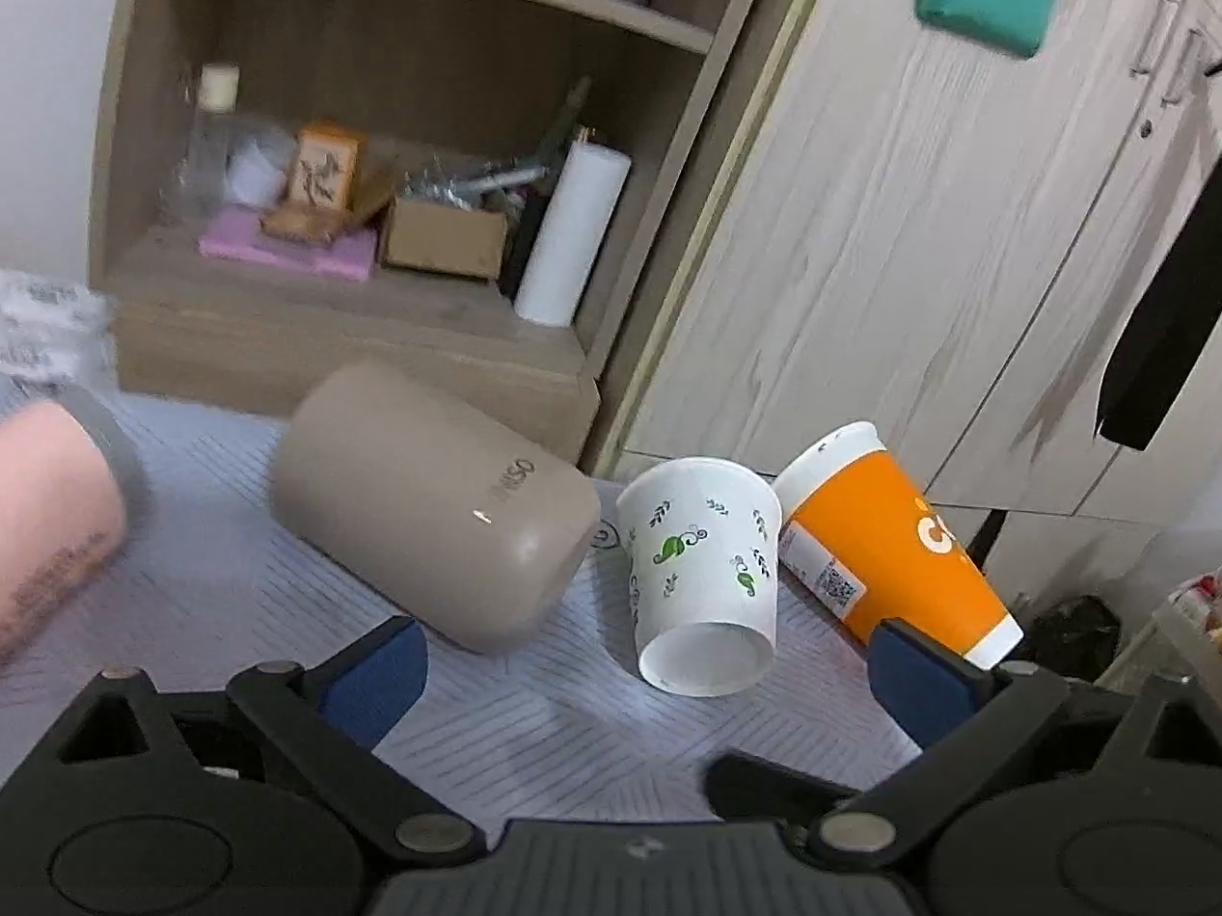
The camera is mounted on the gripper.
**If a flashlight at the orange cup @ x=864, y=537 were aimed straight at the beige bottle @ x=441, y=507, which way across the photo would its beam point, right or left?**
left

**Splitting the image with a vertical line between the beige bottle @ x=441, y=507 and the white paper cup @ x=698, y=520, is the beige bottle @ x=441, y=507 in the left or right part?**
left

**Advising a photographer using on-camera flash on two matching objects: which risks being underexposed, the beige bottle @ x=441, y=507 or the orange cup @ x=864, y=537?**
the orange cup

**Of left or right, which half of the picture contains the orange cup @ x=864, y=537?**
right

